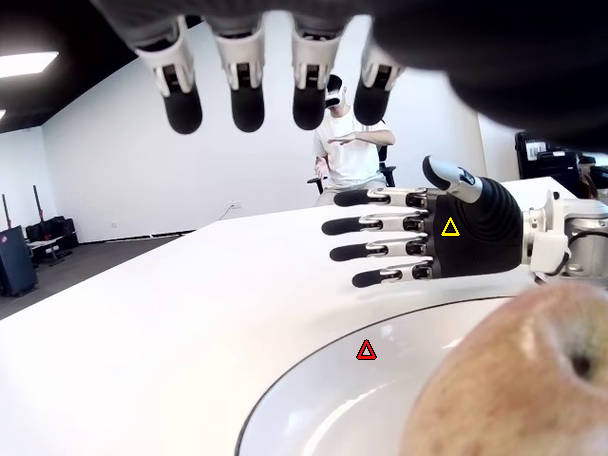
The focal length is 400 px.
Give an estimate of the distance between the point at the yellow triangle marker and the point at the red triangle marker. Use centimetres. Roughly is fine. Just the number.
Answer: 11
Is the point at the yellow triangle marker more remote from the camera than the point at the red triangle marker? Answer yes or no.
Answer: Yes.
